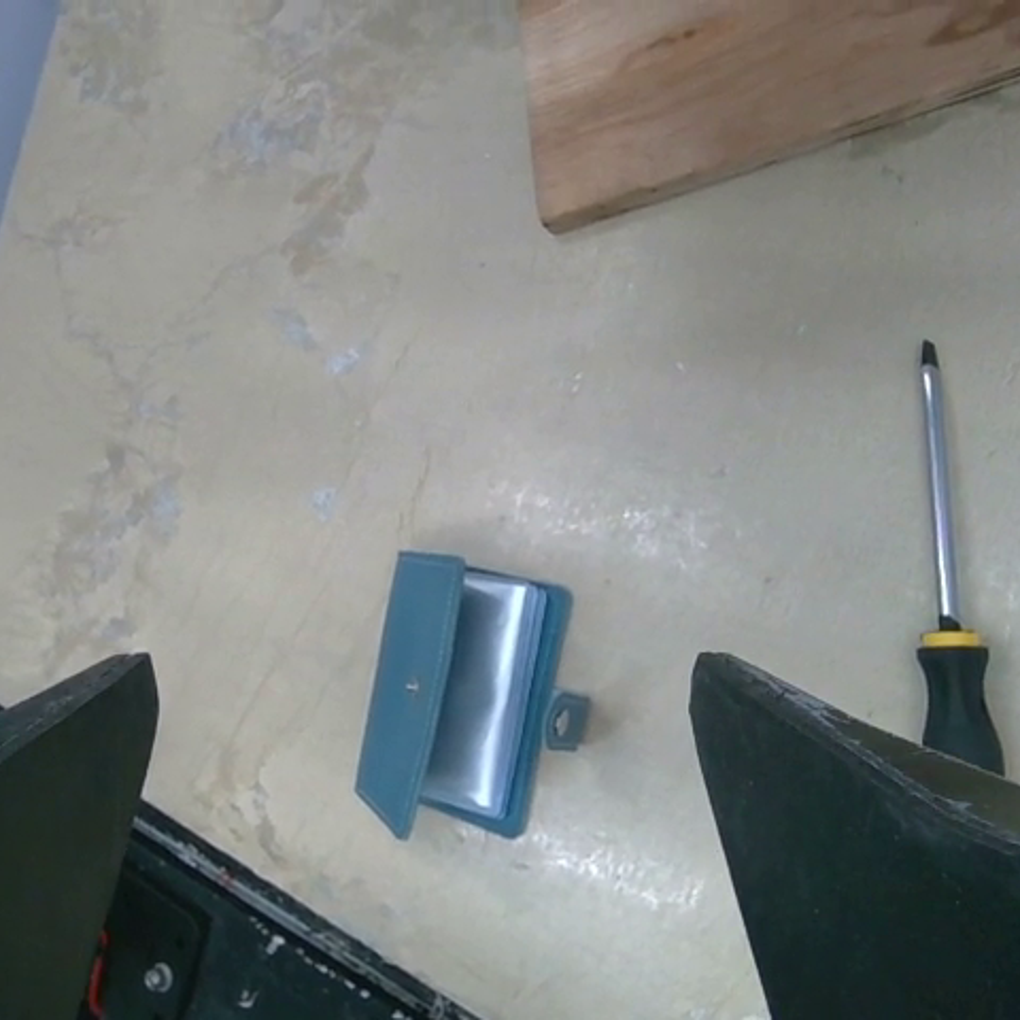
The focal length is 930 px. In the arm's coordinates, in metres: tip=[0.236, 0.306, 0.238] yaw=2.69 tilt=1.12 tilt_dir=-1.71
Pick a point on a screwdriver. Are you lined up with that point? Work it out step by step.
Screwdriver: at (953, 653)
Going straight down, the gripper lands at: (758, 707)
Gap right in the picture ≈ 0.065 m
Gap up in the picture ≈ 0.015 m
Picture right, in the arm's axes = (cos(yaw), sin(yaw)) = (cos(2.69), sin(2.69)) = (-0.900, 0.436)
Picture up, in the arm's axes = (-sin(yaw), cos(yaw)) = (-0.436, -0.900)
Move = gap right * picture right + gap up * picture up = 0.065 * (-0.900, 0.436) + 0.015 * (-0.436, -0.900) = (-0.065, 0.015) m
Goal = tip + move = (0.236, 0.306) + (-0.065, 0.015) = (0.171, 0.321) m
Distance to move = sqrt((-0.065)^2 + 0.015^2) = 0.067 m
Lined up (within 0.02 m)? 0.067 >= 0.02, so no
